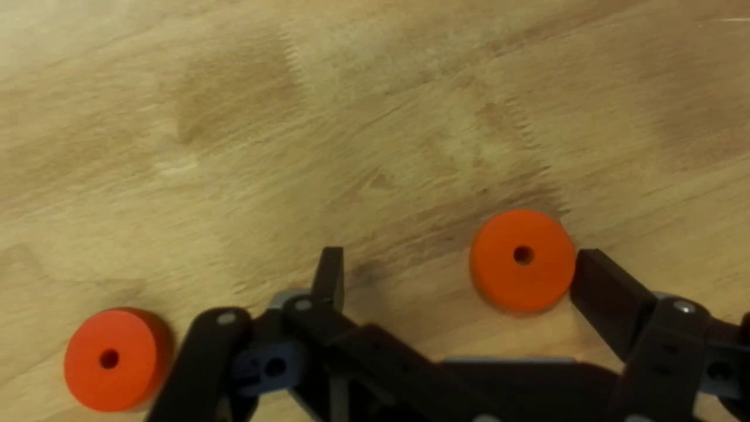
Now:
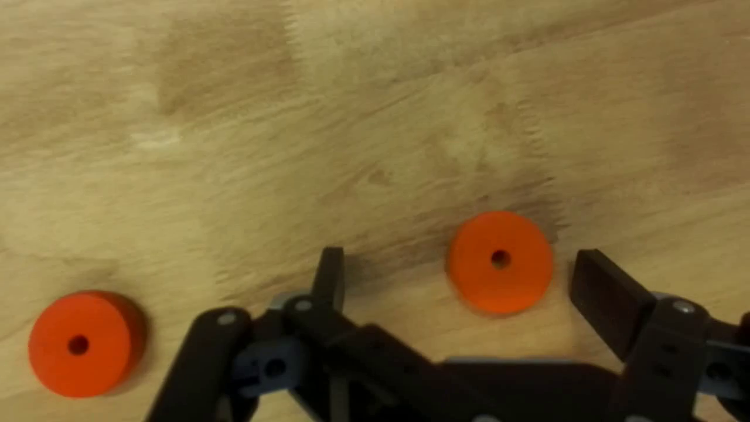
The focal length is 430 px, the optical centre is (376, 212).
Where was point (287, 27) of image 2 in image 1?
[288, 57]
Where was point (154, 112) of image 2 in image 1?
[175, 143]
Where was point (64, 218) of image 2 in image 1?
[96, 244]
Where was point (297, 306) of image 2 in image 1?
on the gripper
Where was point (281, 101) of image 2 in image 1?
[286, 121]
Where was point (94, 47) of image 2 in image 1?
[121, 93]
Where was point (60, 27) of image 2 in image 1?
[92, 79]
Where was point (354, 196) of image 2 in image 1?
[359, 201]
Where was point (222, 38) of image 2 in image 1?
[232, 73]
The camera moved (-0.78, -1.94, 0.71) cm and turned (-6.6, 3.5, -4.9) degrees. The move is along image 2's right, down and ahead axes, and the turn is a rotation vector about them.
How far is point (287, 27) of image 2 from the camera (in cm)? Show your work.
Same point in image 1: (288, 57)
Lens distortion: small
Without the rotation = (288, 57) rotated by (6.6, -3.5, 4.9) degrees = (272, -13)
Shift in y = -13 - 27 = -40 px
Pixels from centre = -13 - 212 = -225 px
Depth = (focal length * move down - pixels from centre * move ahead) / shift = (430 * (-1.94) - (-225) * 0.71) / (-40) = (-834.2 - (-159.75)) / (-40) = -674.45 / (-40) = 16.9 cm
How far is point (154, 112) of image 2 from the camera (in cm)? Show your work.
Same point in image 1: (175, 143)
Lens distortion: small
Without the rotation = (175, 143) rotated by (6.6, -3.5, 4.9) degrees = (145, 69)
Shift in y = 69 - 112 = -43 px
Pixels from centre = 69 - 212 = -143 px
Depth = (focal length * move down - pixels from centre * move ahead) / shift = (430 * (-1.94) - (-143) * 0.71) / (-43) = (-834.2 - (-101.53)) / (-43) = -732.67 / (-43) = 17.0 cm
